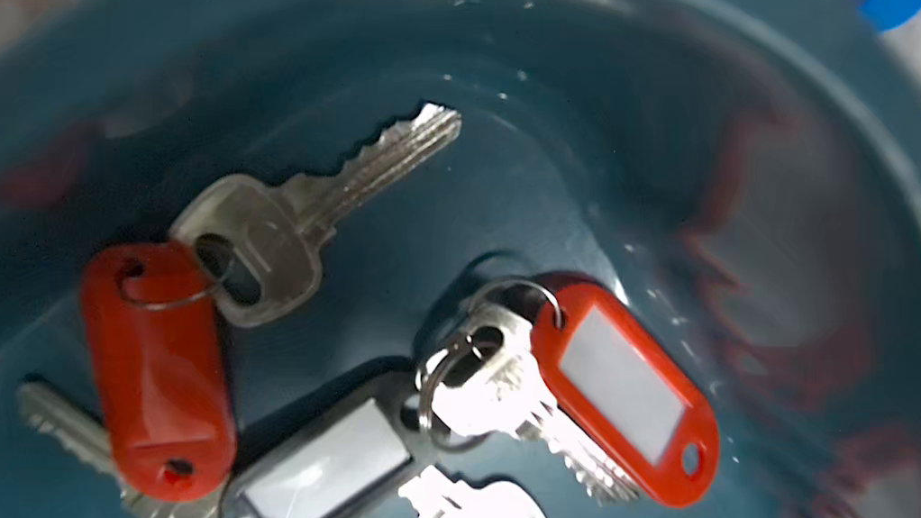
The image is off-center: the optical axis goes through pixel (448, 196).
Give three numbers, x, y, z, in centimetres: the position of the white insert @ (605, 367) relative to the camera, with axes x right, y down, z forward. [3.1, 2.5, 11.5]
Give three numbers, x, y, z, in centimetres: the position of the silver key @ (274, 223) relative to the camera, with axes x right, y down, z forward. [-2.9, 0.0, 10.3]
